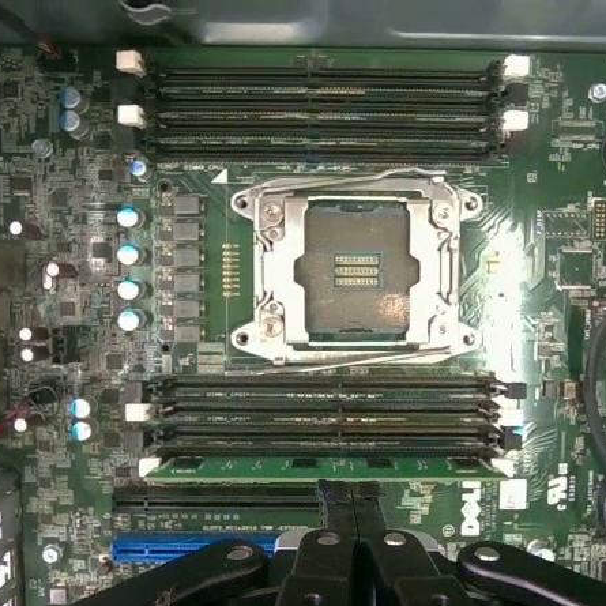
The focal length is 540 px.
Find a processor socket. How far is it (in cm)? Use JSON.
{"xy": [354, 252], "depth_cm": 22.3}
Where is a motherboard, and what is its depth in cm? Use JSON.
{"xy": [279, 271], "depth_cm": 21.8}
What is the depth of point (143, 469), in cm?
20.9
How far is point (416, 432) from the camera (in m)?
0.228
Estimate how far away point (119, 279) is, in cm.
22.6
